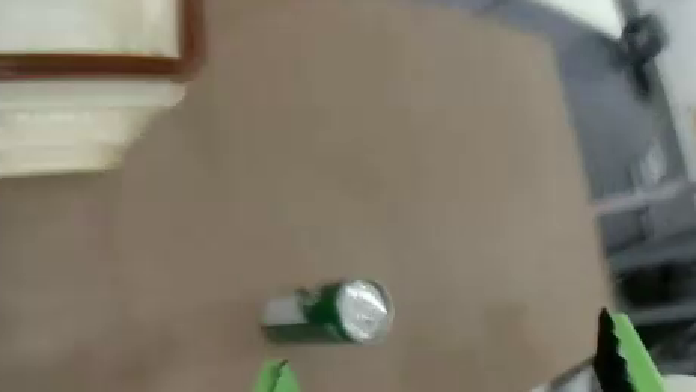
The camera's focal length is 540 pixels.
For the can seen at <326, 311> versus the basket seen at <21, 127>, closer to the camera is the basket.
